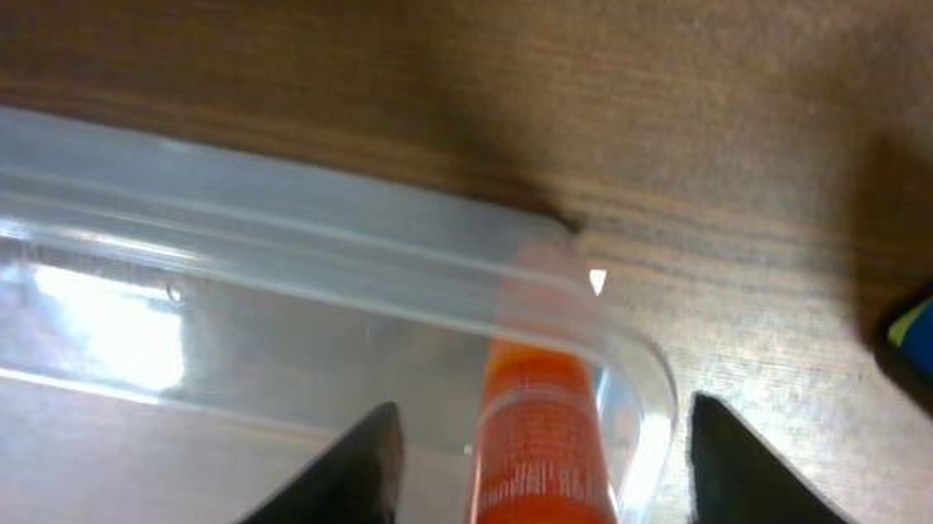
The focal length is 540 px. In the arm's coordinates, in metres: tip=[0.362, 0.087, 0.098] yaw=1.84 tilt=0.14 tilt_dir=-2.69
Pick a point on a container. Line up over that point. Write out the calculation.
Container: pixel (248, 295)
Going straight down, the gripper lands at: (534, 249)
Error right in the image ≈ -0.111 m
Error up in the image ≈ -0.022 m
Image right, in the arm's axes = (cos(yaw), sin(yaw)) = (cos(1.84), sin(1.84)) = (-0.266, 0.964)
Image up, in the arm's axes = (-sin(yaw), cos(yaw)) = (-0.964, -0.266)
Move = error right * image right + error up * image up = -0.111 * (-0.266, 0.964) + (-0.022) * (-0.964, -0.266) = (0.051, -0.101) m
Goal = tip + move = (0.362, 0.087) + (0.051, -0.101) = (0.413, -0.014) m
Distance to move = sqrt(0.051^2 + (-0.101)^2) = 0.113 m
Lined up already (within 0.02 m)? 0.113 >= 0.02, so no
